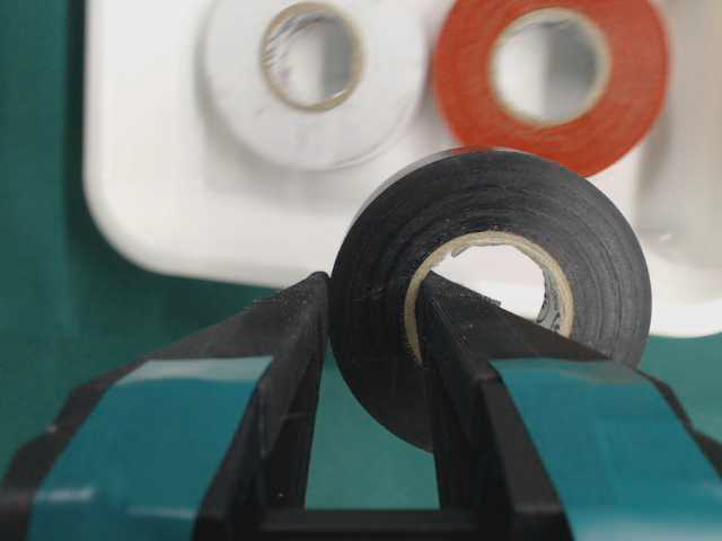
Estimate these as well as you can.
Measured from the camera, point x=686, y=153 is 23.5 cm away.
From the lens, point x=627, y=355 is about 14.0 cm away.
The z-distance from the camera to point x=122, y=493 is 7.0 cm.
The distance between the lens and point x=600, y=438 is 7.3 cm.
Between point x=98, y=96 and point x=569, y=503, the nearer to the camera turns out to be point x=569, y=503.
